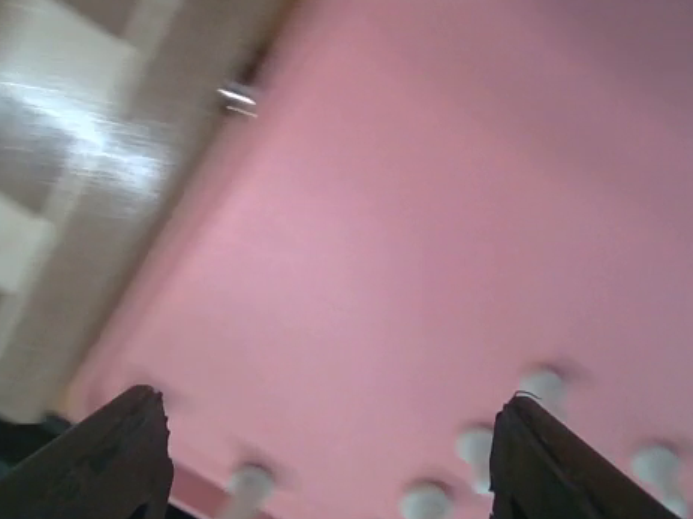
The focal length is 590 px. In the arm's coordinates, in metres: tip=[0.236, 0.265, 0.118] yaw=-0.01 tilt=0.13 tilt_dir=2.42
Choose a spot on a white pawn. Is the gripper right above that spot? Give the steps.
White pawn: pixel (253, 483)
Spot straight below the gripper: (368, 212)
Error right in the picture ≈ -0.043 m
Error up in the picture ≈ -0.115 m
Picture right, in the arm's axes = (cos(yaw), sin(yaw)) = (cos(-0.01), sin(-0.01)) = (1.000, -0.010)
Picture up, in the arm's axes = (-sin(yaw), cos(yaw)) = (0.010, 1.000)
Move = error right × picture right + error up × picture up = -0.043 × (1.000, -0.010) + (-0.115) × (0.010, 1.000) = (-0.044, -0.115) m
Target = tip + move = (0.236, 0.265) + (-0.044, -0.115) = (0.192, 0.150) m
Distance to move = √((-0.044)² + (-0.115)²) = 0.123 m
Lined up (within 0.02 m)? 0.123 ≥ 0.02, so no
